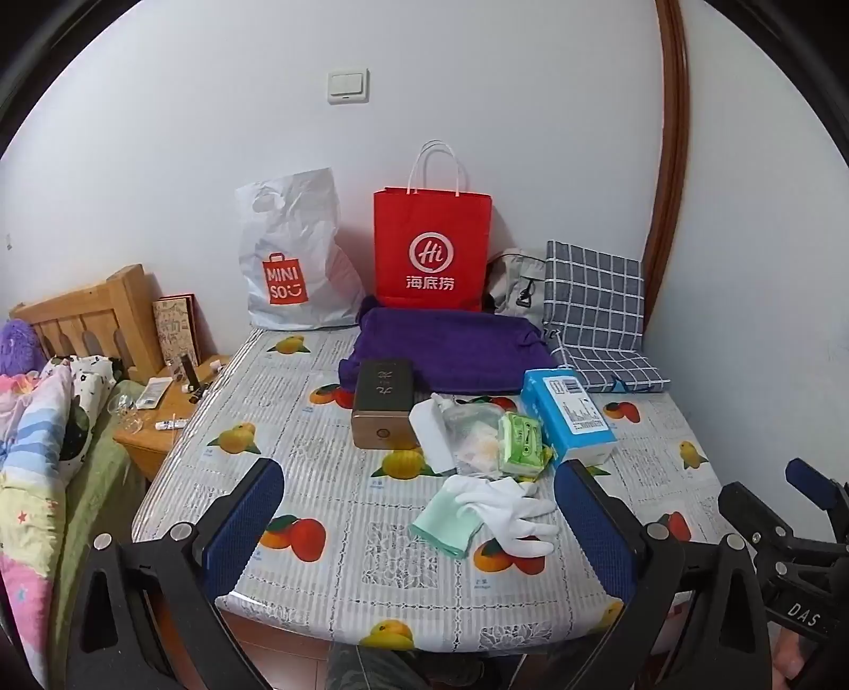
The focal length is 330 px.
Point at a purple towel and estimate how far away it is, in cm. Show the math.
Pixel: (478, 353)
Edge pixels: (355, 344), (546, 349)
Apparent size = sqrt((546 - 355)**2 + (349 - 344)**2) = 191 px
Actual size ~ 35.3 cm
Distance from the camera = focal length * actual size / apparent size = 330 * 35.3 / 191 = 61.0 cm
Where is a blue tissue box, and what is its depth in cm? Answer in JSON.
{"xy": [576, 430], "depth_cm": 38.8}
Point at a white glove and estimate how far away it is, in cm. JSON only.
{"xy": [502, 504], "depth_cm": 32.0}
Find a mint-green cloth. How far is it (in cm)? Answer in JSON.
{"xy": [446, 528], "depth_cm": 33.3}
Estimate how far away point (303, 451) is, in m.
0.41
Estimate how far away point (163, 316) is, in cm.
74.2
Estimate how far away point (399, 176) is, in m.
0.62
